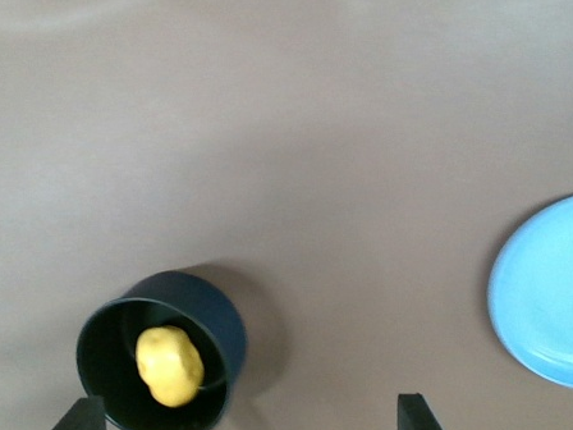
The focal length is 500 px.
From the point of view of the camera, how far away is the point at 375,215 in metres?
0.501

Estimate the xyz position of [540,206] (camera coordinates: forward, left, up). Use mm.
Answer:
(465, -239, 8)

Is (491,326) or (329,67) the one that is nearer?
(329,67)

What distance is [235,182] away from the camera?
0.522 meters

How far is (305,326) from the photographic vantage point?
0.550 m

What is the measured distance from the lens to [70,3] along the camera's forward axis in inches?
19.96

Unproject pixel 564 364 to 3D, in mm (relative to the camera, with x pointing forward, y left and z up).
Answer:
(485, -276, -148)

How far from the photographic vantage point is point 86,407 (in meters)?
0.138

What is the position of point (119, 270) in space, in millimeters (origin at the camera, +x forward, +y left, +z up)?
(579, 196, -65)

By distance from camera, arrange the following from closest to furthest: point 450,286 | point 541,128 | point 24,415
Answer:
point 541,128 < point 450,286 < point 24,415

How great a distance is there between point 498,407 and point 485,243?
0.614 feet

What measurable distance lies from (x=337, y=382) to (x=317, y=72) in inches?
13.33

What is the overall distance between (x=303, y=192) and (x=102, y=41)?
260 mm

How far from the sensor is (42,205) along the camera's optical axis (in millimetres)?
577

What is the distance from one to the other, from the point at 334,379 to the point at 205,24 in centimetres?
40.4

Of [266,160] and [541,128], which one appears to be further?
[266,160]

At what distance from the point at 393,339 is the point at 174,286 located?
24.1cm

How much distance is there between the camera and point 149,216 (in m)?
0.553

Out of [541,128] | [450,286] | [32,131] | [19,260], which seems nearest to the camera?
[541,128]

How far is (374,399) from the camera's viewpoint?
55.7 centimetres

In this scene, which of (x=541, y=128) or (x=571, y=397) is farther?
(x=571, y=397)

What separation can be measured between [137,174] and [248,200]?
0.128 meters

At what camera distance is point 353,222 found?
1.666 feet
